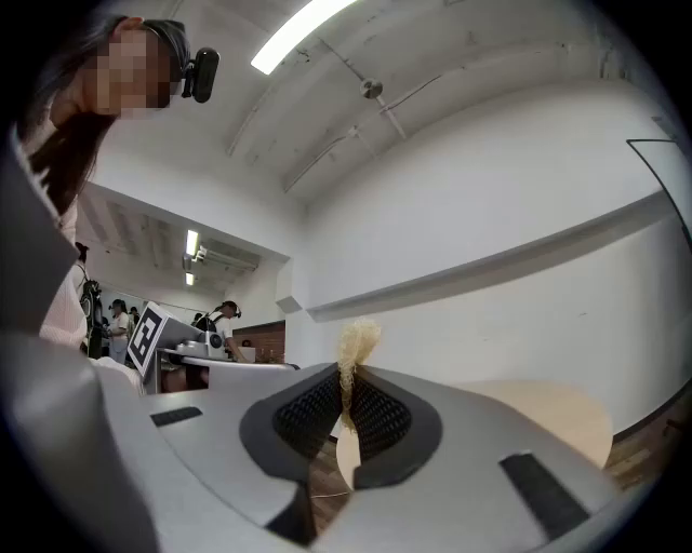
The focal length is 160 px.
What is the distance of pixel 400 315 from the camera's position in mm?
1152

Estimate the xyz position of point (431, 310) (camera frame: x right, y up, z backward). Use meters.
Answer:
(0.571, -0.216, -1.012)

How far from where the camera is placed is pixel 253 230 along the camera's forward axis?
1.60m

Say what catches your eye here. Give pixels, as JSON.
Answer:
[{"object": "sponge", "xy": [355, 345]}]

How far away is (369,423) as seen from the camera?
0.257 feet

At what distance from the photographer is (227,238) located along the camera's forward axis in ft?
4.76

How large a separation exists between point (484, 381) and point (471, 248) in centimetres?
78.7

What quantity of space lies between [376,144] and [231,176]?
172.2 cm

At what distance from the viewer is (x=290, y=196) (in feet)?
6.91

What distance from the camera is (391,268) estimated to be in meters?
1.14

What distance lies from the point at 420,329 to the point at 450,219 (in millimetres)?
768

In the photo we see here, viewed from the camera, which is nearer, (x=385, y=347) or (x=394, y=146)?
(x=385, y=347)

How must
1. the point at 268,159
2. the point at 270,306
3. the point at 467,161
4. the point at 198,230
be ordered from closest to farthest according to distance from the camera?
the point at 467,161 < the point at 198,230 < the point at 268,159 < the point at 270,306

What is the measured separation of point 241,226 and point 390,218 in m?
1.50

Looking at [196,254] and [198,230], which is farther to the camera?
[196,254]

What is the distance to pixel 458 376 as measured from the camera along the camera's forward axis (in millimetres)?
784

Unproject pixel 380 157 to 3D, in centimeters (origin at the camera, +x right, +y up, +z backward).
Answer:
(36.8, 136.1, -155.3)

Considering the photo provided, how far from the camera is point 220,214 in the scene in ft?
4.43
